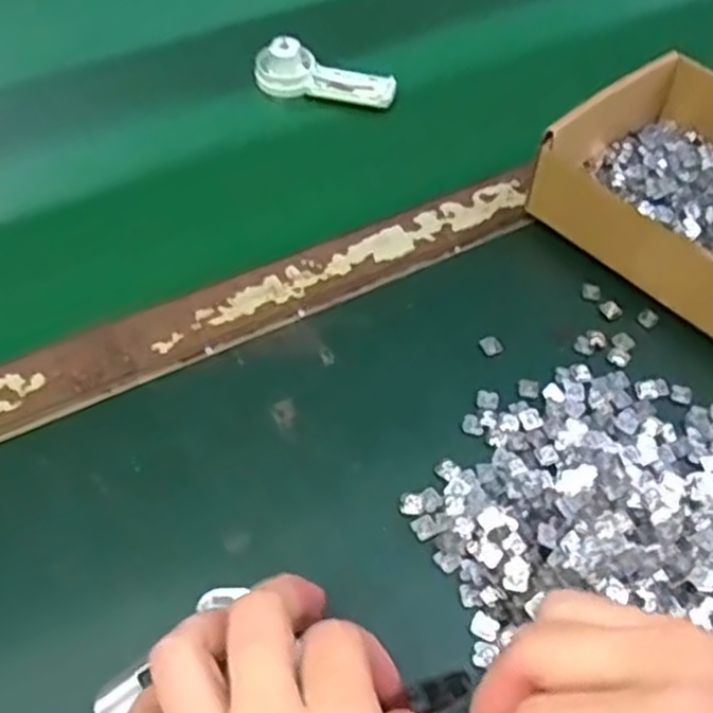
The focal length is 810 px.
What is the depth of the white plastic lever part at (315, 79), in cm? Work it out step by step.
Endpoints: (254, 64), (396, 80)
Physical size ≈ 9.7 cm
Apparent size = √((396 − 254)² + (80 − 64)²) = 143 px
Depth = focal length × physical size ÷ apparent size = 810 × 9.7 ÷ 143 = 54.9 cm
